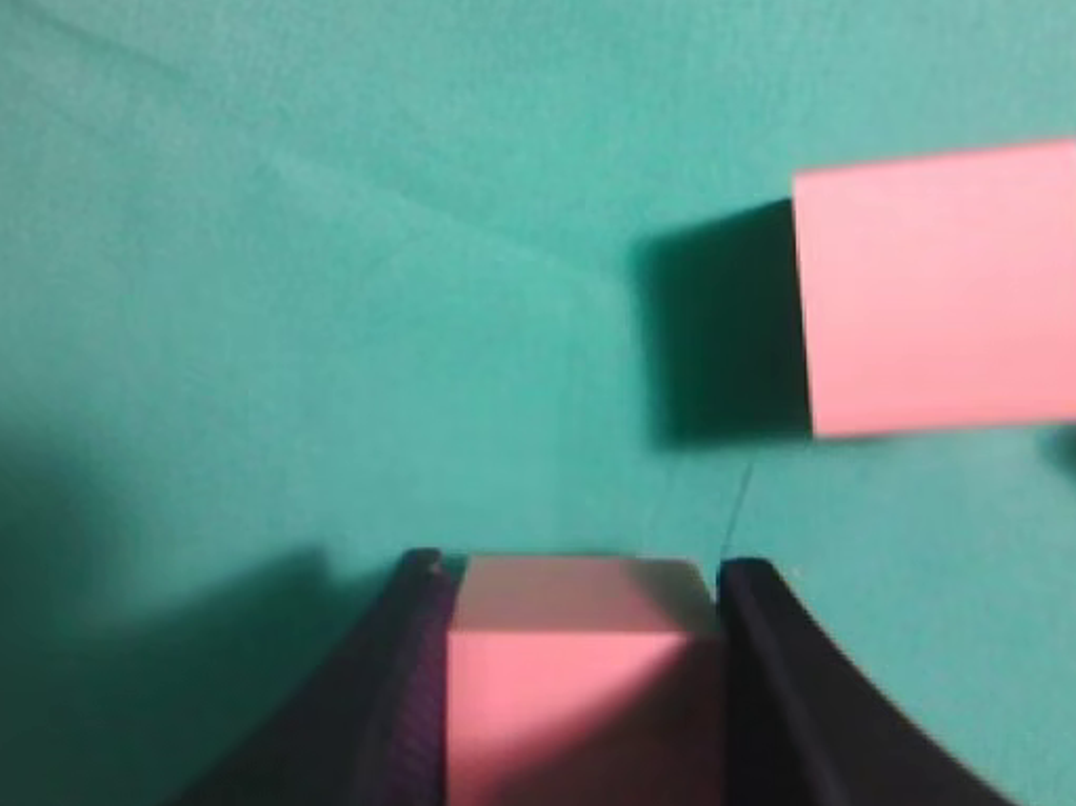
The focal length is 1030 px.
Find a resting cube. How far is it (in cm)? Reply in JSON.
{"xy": [944, 291], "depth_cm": 11.3}
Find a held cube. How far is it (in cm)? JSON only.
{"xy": [584, 699], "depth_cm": 10.8}
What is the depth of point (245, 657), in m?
0.166
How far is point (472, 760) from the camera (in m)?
0.108
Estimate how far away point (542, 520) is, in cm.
15.5
